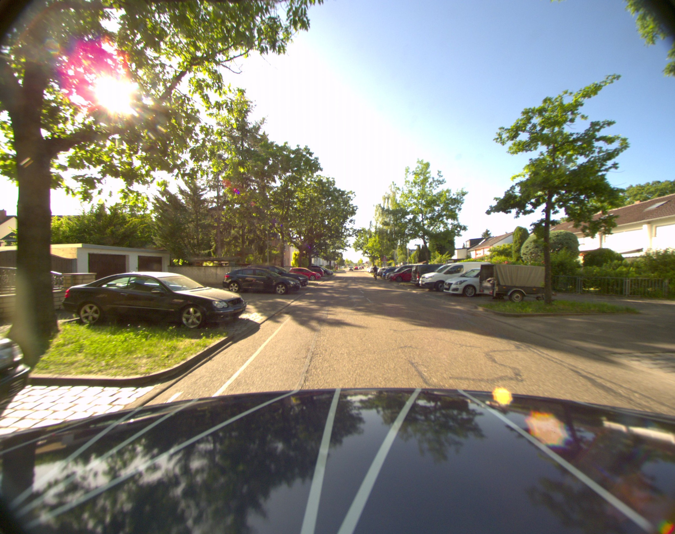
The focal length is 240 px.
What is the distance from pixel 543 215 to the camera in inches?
322

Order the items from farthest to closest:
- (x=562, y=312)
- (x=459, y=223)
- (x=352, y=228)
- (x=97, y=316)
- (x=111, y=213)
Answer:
(x=352, y=228), (x=111, y=213), (x=459, y=223), (x=562, y=312), (x=97, y=316)

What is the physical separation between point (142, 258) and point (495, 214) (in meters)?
21.5

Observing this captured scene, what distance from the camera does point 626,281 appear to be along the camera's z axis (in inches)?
452

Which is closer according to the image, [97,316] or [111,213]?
[97,316]

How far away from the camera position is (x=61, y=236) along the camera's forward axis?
17907 millimetres

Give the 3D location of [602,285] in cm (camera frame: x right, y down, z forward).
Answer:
(1336, 78, 1201)

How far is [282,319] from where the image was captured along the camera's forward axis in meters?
7.90

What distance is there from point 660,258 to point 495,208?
904 centimetres

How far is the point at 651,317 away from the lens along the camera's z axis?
708cm

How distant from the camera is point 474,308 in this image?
369 inches

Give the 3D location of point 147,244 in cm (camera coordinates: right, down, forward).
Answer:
(-2083, -272, 2583)

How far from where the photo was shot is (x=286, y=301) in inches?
469

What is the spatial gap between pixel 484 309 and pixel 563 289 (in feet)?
26.8

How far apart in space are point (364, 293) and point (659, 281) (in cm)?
1414

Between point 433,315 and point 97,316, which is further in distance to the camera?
point 433,315

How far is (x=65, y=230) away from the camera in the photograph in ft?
60.2

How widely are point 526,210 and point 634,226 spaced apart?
961 inches

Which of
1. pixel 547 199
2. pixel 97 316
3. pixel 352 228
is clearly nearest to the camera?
pixel 97 316

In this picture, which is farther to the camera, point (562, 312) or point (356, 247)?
point (356, 247)

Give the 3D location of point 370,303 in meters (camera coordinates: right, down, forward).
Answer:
(1.36, 1.45, 10.19)

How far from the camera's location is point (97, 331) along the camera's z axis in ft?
19.9

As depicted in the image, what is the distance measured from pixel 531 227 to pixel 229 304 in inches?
393
